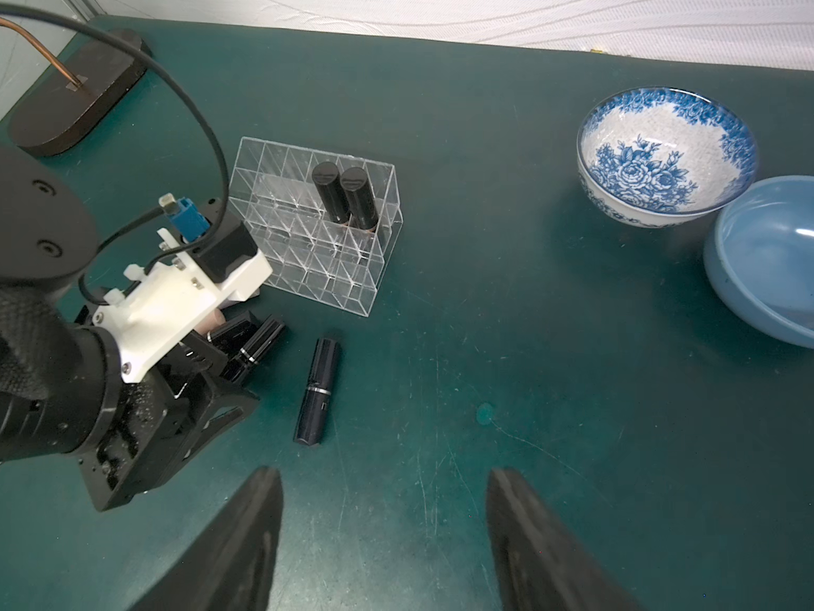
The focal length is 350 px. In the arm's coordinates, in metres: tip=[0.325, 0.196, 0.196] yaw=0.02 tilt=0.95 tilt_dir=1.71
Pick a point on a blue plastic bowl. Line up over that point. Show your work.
Blue plastic bowl: pixel (789, 263)
Going straight down, the gripper lands at: (417, 487)
Offset right in the picture ≈ 0.292 m
Offset up in the picture ≈ 0.144 m
Picture right, in the arm's axes = (cos(yaw), sin(yaw)) = (cos(0.02), sin(0.02)) = (1.000, 0.020)
Picture up, in the arm's axes = (-sin(yaw), cos(yaw)) = (-0.020, 1.000)
Move = offset right × picture right + offset up × picture up = 0.292 × (1.000, 0.020) + 0.144 × (-0.020, 1.000) = (0.289, 0.150) m
New position = tip + move = (0.325, 0.196) + (0.289, 0.150) = (0.614, 0.346) m
Length of the move = √(0.289² + 0.150²) = 0.326 m
Lined up to begin with (within 0.02 m)? 0.326 ≥ 0.02, so no
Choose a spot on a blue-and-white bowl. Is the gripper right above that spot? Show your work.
Blue-and-white bowl: pixel (663, 154)
Going straight down, the gripper lands at: (417, 487)
Offset right in the picture ≈ 0.224 m
Offset up in the picture ≈ 0.240 m
Picture right, in the arm's axes = (cos(yaw), sin(yaw)) = (cos(0.02), sin(0.02)) = (1.000, 0.020)
Picture up, in the arm's axes = (-sin(yaw), cos(yaw)) = (-0.020, 1.000)
Move = offset right × picture right + offset up × picture up = 0.224 × (1.000, 0.020) + 0.240 × (-0.020, 1.000) = (0.219, 0.244) m
New position = tip + move = (0.325, 0.196) + (0.219, 0.244) = (0.544, 0.440) m
Length of the move = √(0.219² + 0.244²) = 0.328 m
Lined up (within 0.02 m)? 0.328 ≥ 0.02, so no
